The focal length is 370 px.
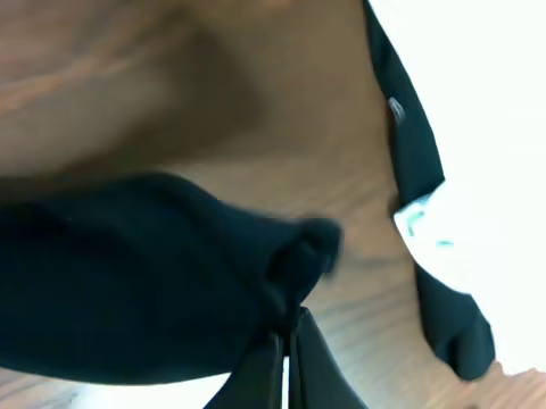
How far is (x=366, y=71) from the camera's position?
280mm

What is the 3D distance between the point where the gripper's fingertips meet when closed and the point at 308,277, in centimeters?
19.0

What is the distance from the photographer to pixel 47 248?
0.242 meters

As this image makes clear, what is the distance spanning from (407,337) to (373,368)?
0.127ft

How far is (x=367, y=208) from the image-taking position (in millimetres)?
290

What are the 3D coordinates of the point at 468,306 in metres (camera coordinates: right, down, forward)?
(0.155, 0.081, 0.286)

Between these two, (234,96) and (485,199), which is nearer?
(234,96)

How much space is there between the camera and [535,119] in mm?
289

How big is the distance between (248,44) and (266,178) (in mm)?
96

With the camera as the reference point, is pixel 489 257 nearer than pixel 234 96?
No

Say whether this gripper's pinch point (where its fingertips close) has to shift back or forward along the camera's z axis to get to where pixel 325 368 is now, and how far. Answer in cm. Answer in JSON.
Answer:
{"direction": "back", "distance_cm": 3.1}

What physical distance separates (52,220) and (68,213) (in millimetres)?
11

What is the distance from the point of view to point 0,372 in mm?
246

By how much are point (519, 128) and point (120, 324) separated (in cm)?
33.6

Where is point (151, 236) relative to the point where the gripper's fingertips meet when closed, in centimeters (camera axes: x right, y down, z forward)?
(-8.5, -1.3, 15.8)

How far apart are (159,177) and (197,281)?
7.6cm

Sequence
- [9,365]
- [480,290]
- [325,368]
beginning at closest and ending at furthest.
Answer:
[325,368]
[9,365]
[480,290]

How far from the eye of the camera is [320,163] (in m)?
0.278

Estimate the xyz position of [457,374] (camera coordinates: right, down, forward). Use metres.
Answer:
(0.156, 0.144, 0.304)

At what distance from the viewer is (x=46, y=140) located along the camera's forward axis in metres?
0.239

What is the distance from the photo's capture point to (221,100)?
0.260 m

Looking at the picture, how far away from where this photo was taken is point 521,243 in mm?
294

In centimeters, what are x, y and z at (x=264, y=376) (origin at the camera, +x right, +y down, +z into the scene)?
(-0.1, 2.9, 6.2)

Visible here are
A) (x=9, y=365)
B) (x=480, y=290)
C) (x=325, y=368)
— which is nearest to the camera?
(x=325, y=368)

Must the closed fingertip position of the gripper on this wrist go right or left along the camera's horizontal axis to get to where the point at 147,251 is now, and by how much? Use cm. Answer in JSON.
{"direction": "left", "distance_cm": 8.8}

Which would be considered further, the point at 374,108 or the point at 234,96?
the point at 374,108

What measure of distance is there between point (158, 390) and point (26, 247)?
0.134 metres
